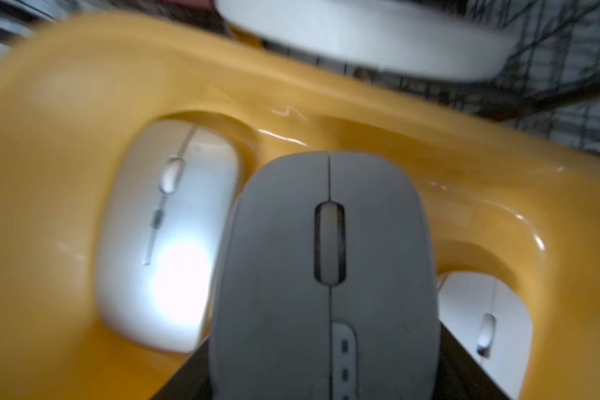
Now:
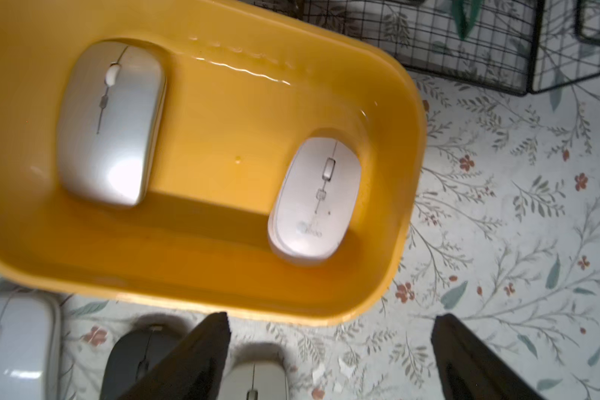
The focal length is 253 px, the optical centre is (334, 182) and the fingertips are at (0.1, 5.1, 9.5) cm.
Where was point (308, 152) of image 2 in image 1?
[454, 299]
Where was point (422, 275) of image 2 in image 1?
out of view
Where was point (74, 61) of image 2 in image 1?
[124, 150]
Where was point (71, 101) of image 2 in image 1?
[116, 210]
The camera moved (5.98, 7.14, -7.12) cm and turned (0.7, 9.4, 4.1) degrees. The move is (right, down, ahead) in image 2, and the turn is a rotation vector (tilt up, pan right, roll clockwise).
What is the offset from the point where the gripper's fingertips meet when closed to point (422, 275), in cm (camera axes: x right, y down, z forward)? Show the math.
Match in image 1: out of view, so can't triangulate
Depth ≈ 24.4 cm
Right of the camera ≈ 8.6 cm
Down from the camera ≈ 8.4 cm
Offset = (right, down, depth) - fingertips = (8.6, 8.4, 24.4) - (0.1, 5.1, 9.5) = (8.5, 3.3, 14.9) cm
Would the fingertips close on that exact spot? no
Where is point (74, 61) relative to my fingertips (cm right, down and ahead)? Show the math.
Match in image 1: (124, 150)
Lens distortion: small
Without the rotation = (124, 150) rotated by (-0.7, -9.4, -4.1) degrees = (40, 167)
Parallax in y = 167 - 61 = 106 px
Pixels from centre = 167 - 182 = -15 px
Depth = (focal length * move down - pixels from centre * move ahead) / parallax = (253 * 7.14 - (-15) * (-7.12)) / 106 = (1806.42 - 106.8) / 106 = 1699.62 / 106 = 16.0 cm
Right of the camera ≈ -16.5 cm
Down from the camera ≈ -7.2 cm
Offset = (right, down, depth) - fingertips = (-16.5, -7.2, 16.0) - (0.1, 5.1, 9.5) = (-16.6, -12.3, 6.5) cm
Would the fingertips close on that exact spot? no
